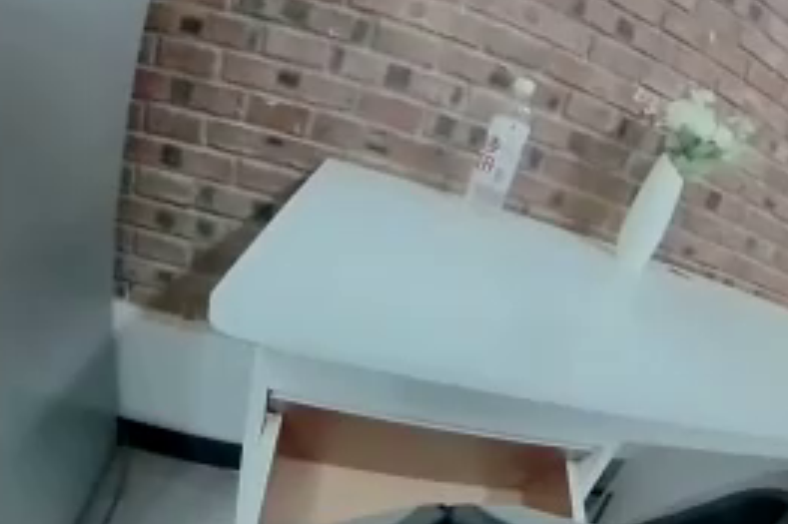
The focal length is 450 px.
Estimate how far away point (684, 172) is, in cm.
69.3
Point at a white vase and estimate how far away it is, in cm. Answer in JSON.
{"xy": [651, 214], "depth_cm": 73.1}
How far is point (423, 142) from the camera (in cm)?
77.1
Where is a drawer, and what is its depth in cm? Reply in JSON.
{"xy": [337, 468], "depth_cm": 42.9}
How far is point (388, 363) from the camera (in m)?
0.256
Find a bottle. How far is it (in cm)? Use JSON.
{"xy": [498, 166], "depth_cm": 68.2}
